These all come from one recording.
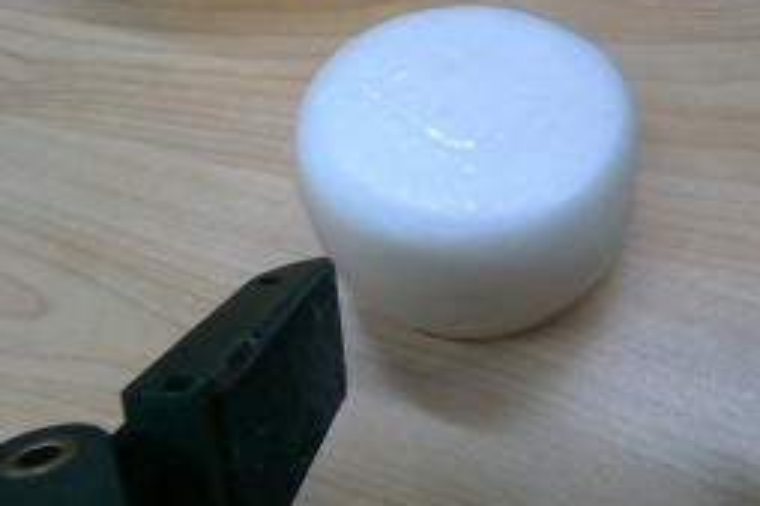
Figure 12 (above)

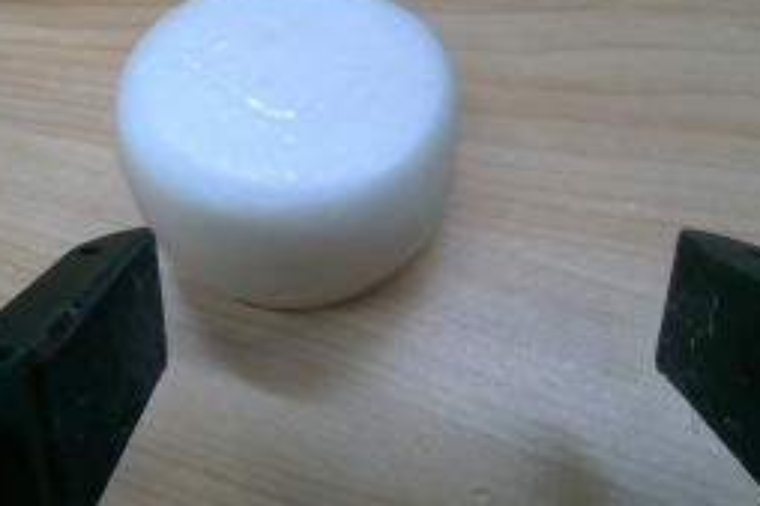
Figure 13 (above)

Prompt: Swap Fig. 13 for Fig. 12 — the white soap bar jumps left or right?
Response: Right.

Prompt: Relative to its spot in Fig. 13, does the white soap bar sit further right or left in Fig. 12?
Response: Right.

